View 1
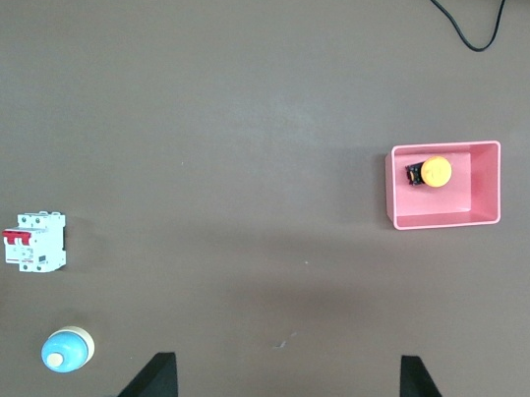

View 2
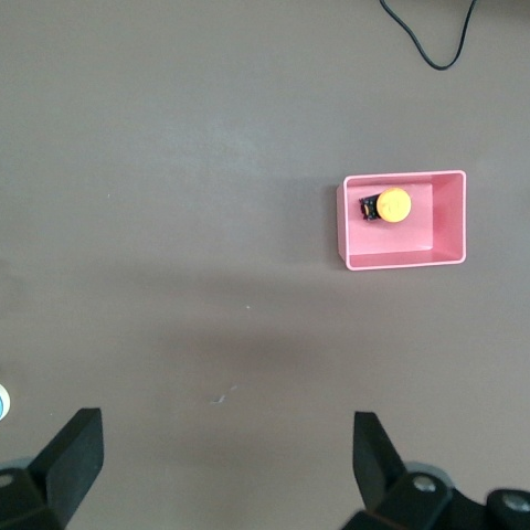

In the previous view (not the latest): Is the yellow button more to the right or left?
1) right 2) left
1)
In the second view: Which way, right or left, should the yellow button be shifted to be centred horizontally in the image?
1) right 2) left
2)
